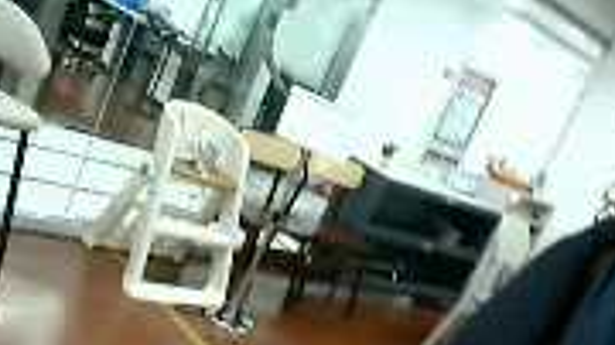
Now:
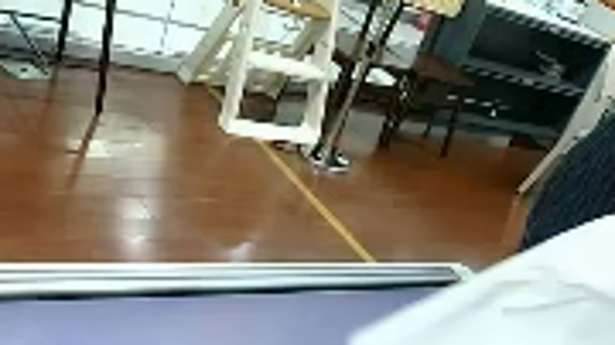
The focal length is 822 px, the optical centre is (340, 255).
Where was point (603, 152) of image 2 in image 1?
[498, 317]
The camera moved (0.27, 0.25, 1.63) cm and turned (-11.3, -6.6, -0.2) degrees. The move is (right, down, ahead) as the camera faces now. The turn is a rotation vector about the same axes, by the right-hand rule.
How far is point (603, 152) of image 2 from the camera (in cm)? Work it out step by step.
In image 1: (498, 317)
Lens distortion: small
With the camera's turn undone = (498, 317) rotated by (11.3, 6.6, 0.2) degrees = (600, 154)
Parallax in x = 600 - 603 = -3 px, too small to triangulate
Depth by eye ≈ 123.9 cm
